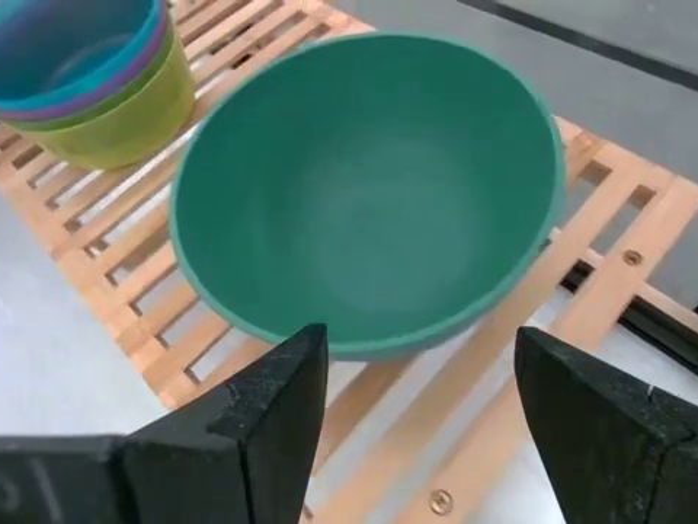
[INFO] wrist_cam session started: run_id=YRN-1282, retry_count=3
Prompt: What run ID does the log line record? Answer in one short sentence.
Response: The run ID is YRN-1282.

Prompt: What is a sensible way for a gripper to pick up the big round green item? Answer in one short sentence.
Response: Pinch it gently by the rim and keep it level while lifting.

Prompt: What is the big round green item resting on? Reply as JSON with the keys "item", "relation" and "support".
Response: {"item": "green bowl", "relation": "on", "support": "slatted wooden rack"}

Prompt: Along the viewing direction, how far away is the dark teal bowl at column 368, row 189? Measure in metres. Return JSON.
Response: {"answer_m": 0.245}

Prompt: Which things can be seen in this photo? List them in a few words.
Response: Bowls, slatted wooden rack, black gripper fingers

